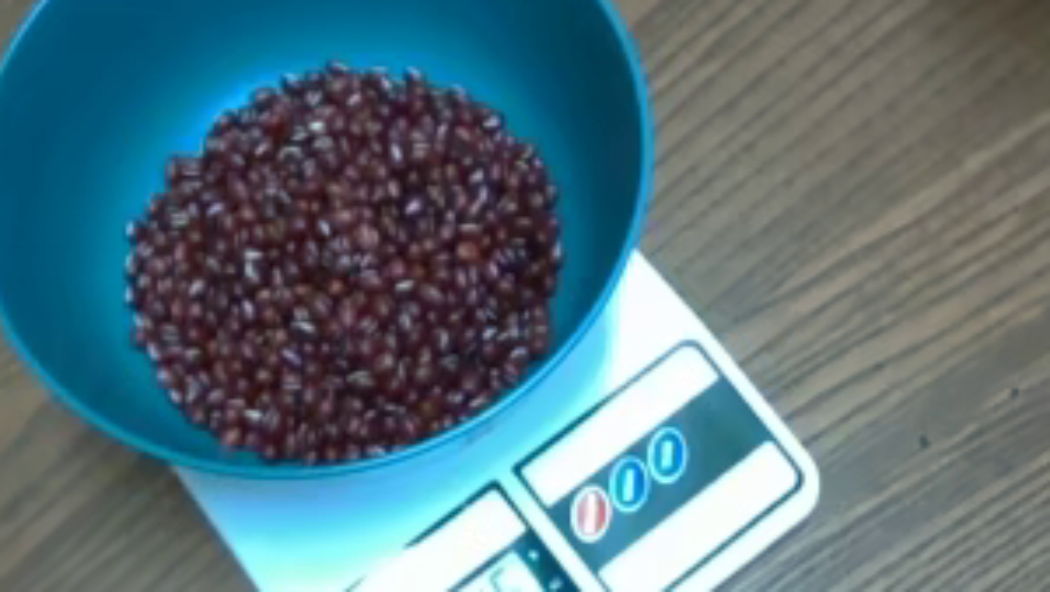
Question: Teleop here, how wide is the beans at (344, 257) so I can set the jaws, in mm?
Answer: 126 mm.

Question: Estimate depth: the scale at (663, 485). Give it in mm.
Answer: 334 mm.

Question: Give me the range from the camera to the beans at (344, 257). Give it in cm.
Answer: 31.6 cm.

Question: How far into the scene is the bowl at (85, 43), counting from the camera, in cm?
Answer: 30.6 cm.

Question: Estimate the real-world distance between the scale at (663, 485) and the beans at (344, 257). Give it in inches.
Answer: 4.4 in.

